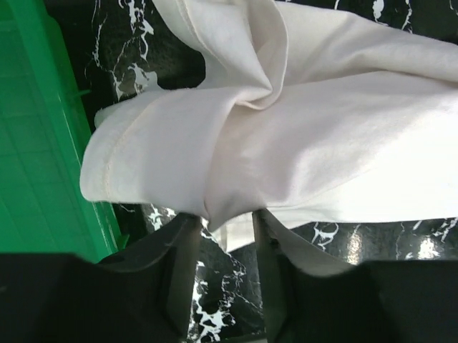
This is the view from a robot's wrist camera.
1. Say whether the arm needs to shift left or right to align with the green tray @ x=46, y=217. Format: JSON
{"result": "left"}
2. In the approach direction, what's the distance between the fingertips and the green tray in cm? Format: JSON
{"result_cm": 4.3}
